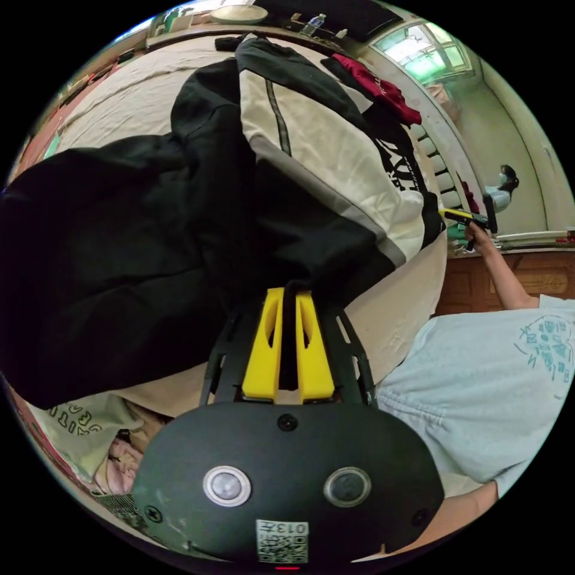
Q: depth check: point (356, 166) beyond point (374, 314)?
A: No
Q: Give me the range from the camera to point (377, 353). No need to be exact. Spell it out.
A: Twenty-seven centimetres
Q: between point (398, 344) and point (384, 185) which is further from camera
A: Point (398, 344)
Q: For this image, is the camera closer to point (175, 299) or not, when compared with point (339, 396)?
A: No
